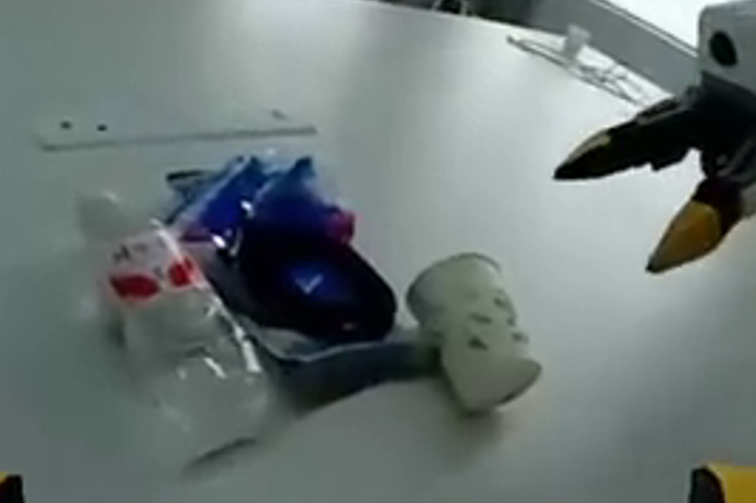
If the robot picked up the blue bag at x=285, y=223, it would carry it to the white paper cup by moving it to the right in the frame.
toward the flat white strip, the camera-relative depth direction for the white paper cup: farther
In this photo, the way the flat white strip must go, left or right, to reach the blue bag at x=285, y=223 is right.
the on-screen vertical direction for getting the flat white strip to the white paper cup is down
